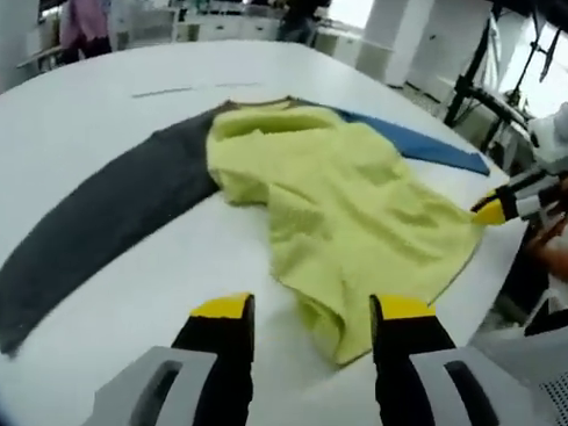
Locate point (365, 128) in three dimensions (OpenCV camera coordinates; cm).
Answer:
(13.2, -13.8, 37.1)

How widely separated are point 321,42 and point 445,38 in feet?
9.005

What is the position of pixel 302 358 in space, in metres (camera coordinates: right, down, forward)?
(0.010, 0.101, 0.149)

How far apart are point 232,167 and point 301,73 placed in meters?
0.491

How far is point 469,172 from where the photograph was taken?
38.0cm

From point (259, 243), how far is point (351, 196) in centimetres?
12.0

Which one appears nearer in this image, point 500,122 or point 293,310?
point 293,310

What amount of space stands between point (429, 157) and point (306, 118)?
23.1 cm

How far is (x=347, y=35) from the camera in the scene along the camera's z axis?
7.892 feet

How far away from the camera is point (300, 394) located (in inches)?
5.12

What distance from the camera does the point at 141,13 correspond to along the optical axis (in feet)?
4.282

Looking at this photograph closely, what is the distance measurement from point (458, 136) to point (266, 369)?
0.670 metres

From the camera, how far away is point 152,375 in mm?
53

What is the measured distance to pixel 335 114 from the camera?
1.316ft

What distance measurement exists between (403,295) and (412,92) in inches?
190.43

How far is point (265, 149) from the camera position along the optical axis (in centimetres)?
30.5

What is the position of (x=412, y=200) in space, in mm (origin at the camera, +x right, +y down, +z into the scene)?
(162, -14, 282)

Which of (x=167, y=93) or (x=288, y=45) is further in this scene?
(x=288, y=45)

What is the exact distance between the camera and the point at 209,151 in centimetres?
28.6

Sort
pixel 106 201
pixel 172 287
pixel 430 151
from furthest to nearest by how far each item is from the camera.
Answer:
1. pixel 430 151
2. pixel 106 201
3. pixel 172 287

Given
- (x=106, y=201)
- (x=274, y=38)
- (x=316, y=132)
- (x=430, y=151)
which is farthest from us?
(x=274, y=38)

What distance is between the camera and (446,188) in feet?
1.058

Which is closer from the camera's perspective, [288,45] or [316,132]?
[316,132]
